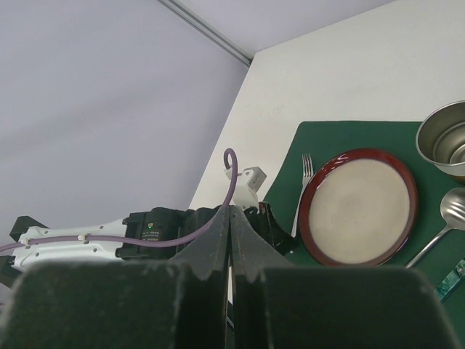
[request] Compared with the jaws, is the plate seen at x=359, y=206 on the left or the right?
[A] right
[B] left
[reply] A
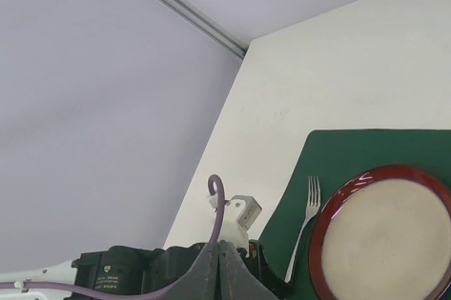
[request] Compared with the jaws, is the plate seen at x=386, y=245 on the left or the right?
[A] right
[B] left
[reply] A
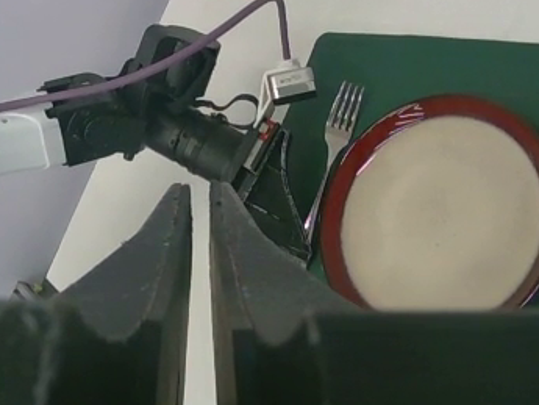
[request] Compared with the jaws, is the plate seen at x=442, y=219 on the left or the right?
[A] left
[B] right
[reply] B
